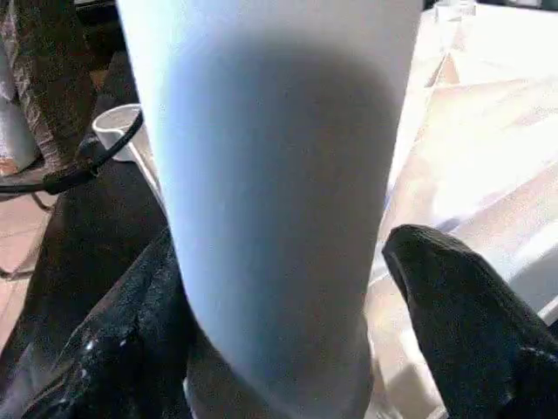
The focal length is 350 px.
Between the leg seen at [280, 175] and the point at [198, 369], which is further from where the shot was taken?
The point at [198, 369].
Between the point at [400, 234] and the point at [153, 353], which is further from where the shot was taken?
The point at [400, 234].
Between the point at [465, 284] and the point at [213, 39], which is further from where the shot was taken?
The point at [465, 284].
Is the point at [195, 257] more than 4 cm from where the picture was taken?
Yes.
